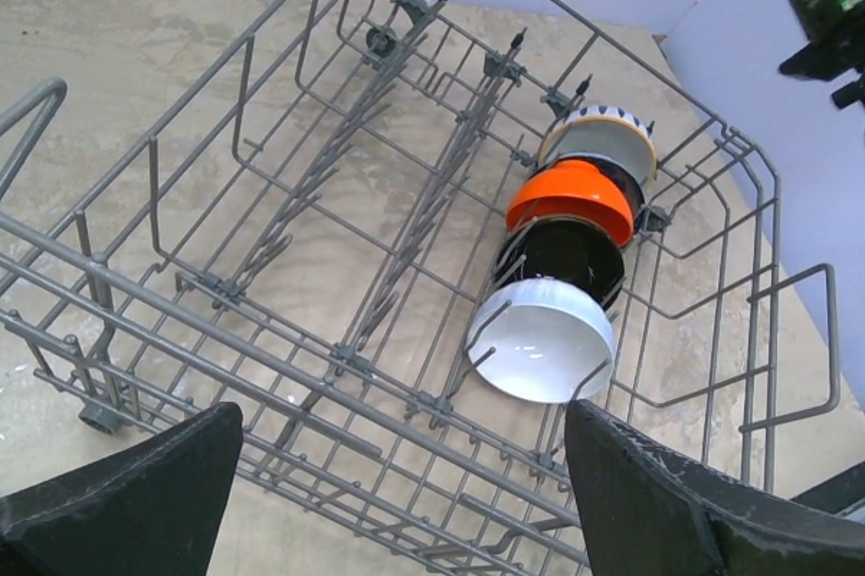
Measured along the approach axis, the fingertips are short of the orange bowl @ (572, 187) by thirty-one centimetres.
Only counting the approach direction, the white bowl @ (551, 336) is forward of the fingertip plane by twenty-one centimetres.
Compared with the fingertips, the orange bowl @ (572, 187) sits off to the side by thirteen centimetres to the right.
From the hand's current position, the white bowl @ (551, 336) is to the right.
